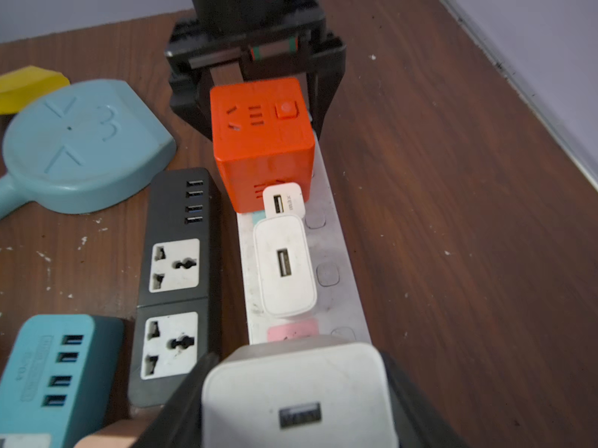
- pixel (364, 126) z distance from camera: 29.5 cm
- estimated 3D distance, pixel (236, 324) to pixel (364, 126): 24.0 cm
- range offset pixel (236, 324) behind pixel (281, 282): 7.2 cm
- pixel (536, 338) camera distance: 20.6 cm
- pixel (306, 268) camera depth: 12.5 cm
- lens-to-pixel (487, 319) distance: 21.1 cm
